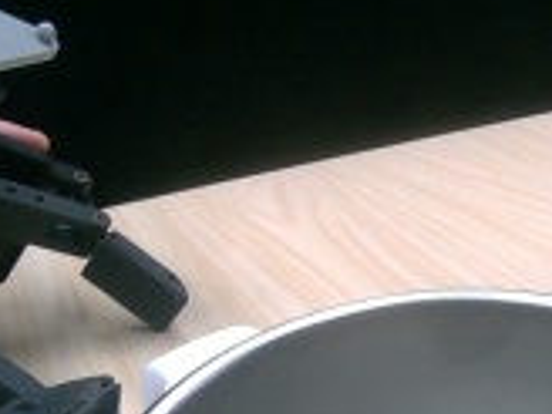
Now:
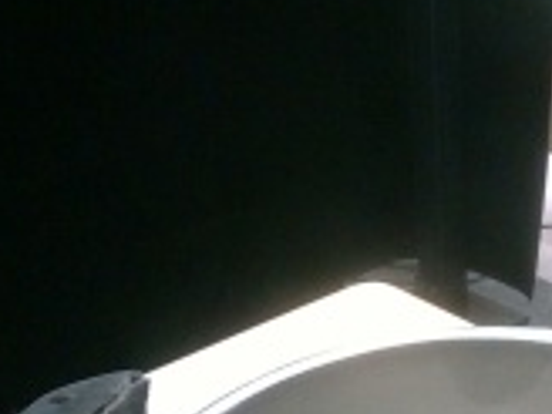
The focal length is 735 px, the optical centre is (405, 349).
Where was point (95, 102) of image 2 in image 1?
out of view
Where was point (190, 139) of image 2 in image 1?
[421, 1]
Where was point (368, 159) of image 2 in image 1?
out of view
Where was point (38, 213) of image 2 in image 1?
[275, 53]
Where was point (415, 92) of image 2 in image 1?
out of view
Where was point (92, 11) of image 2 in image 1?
out of view
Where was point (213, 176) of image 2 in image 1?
[436, 45]
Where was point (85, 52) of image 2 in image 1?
out of view
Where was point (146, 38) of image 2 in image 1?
out of view
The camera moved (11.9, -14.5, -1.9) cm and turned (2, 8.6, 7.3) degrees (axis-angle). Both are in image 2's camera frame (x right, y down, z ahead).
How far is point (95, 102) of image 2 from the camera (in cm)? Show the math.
Match in image 1: out of view, so can't triangulate
Estimated depth ≈ 94.7 cm
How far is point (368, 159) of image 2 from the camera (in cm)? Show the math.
Match in image 1: out of view, so can't triangulate
Estimated depth ≈ 134.5 cm
